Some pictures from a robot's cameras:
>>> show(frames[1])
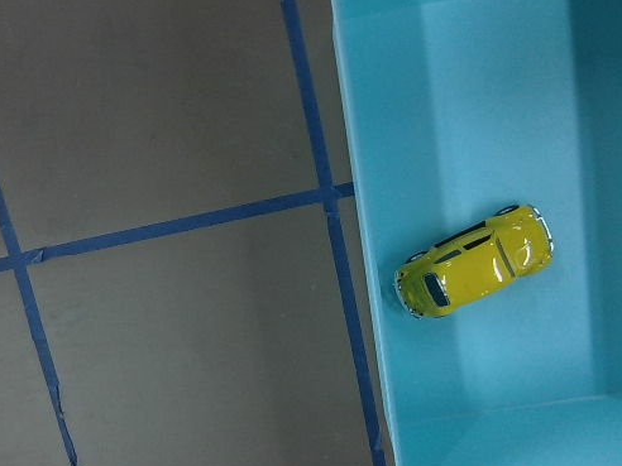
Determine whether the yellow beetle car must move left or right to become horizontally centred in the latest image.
left

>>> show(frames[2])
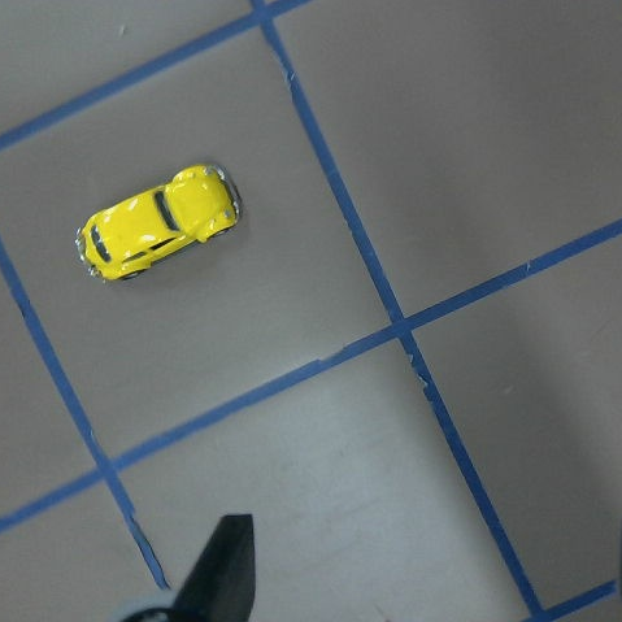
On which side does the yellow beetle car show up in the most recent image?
left

